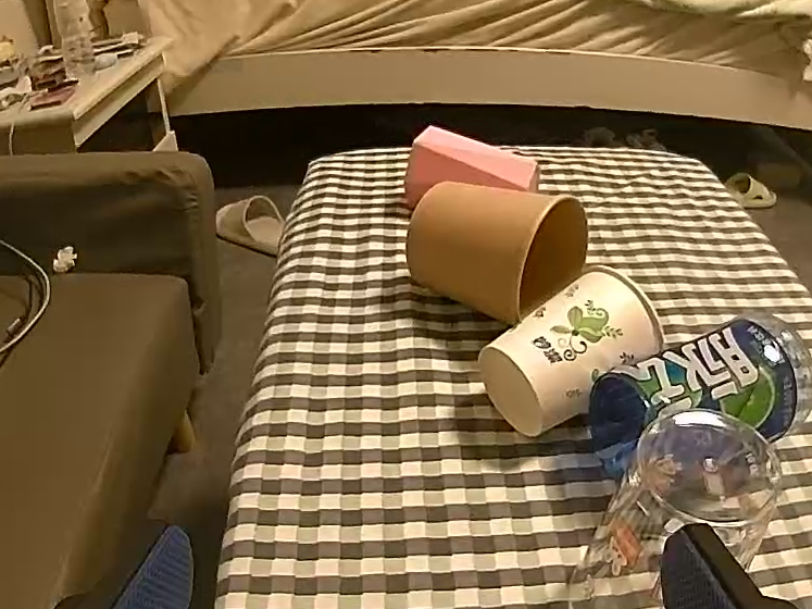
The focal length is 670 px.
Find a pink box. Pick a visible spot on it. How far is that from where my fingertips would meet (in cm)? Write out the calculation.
Where the fingertips would meet: at (424, 524), depth ≈ 13.1 cm
Pink box: at (447, 156), depth ≈ 49.4 cm
Ahead = object depth - fingertip depth = 49.4 - 13.1 = 36.3 cm
Right of the fingertips ≈ 1.7 cm
Down from the fingertips ≈ -18.2 cm
Total distance = √(ahead² + right² + down²) = √(36.3² + 1.7² + (-18.2)²) = 40.6 cm
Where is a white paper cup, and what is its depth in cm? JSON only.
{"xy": [537, 372], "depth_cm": 31.9}
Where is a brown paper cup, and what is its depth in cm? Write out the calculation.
Position in the image: (495, 249)
Opposite edges: (488, 314), (503, 189)
Span in pixels = √((503 - 488)² + (314 - 189)²) = 126 px
Actual span ≈ 7.5 cm
Distance = focal length × actual span / span in pixels = 670 × 7.5 / 126 = 39.9 cm
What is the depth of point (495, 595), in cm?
27.9
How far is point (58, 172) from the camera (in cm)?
80.5
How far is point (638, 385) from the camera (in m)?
0.288
